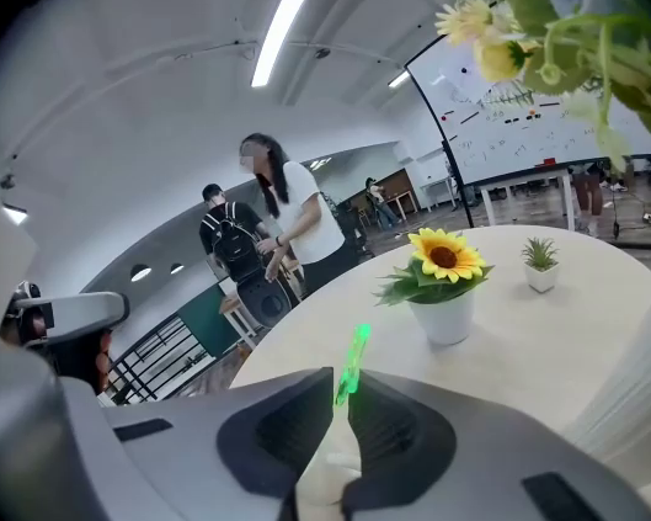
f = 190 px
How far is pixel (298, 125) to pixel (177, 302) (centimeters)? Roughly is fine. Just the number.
603

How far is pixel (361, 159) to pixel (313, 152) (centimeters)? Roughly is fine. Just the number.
205

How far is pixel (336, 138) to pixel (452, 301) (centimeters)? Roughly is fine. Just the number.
402

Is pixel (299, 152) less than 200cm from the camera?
no

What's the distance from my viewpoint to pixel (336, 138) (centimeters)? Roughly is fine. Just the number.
336

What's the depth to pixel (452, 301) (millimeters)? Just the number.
185

